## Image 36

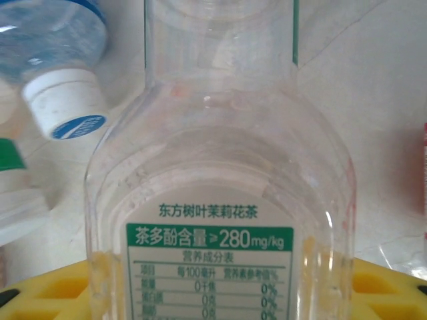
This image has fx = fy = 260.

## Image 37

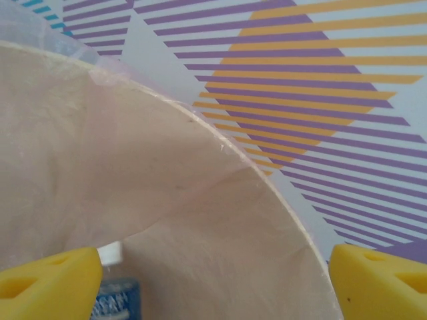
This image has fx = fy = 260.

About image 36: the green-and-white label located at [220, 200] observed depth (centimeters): 5.2
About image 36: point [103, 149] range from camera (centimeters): 14.9
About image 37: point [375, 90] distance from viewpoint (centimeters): 13.9
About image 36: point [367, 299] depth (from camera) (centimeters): 5.7
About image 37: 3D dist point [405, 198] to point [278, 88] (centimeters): 10.4
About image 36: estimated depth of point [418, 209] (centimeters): 12.0
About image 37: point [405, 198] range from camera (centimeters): 16.0
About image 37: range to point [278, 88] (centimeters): 17.2
